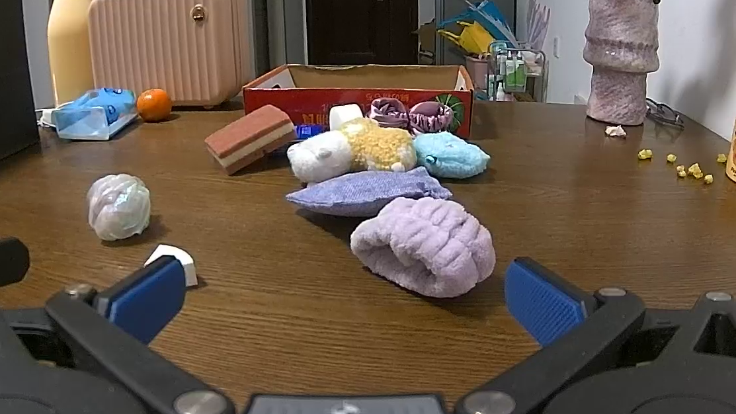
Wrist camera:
A grasp on the lilac rolled towel at (426, 247) requires a jaw opening of about 9.1 centimetres.
From the viewpoint of this photo, the pearly crumpled ball at (118, 207) is 40.5 centimetres away.
